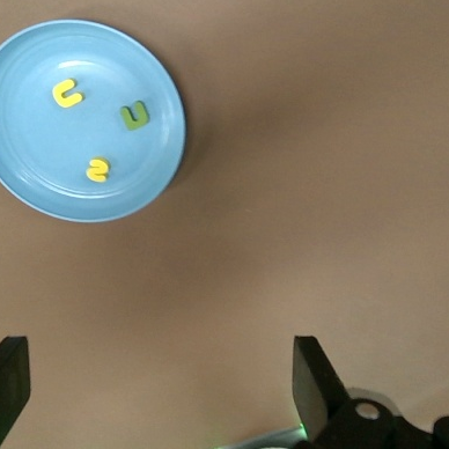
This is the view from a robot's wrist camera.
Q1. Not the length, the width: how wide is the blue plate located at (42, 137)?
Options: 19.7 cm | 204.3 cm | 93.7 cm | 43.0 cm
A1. 19.7 cm

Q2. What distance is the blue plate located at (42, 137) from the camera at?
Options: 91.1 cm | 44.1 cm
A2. 44.1 cm

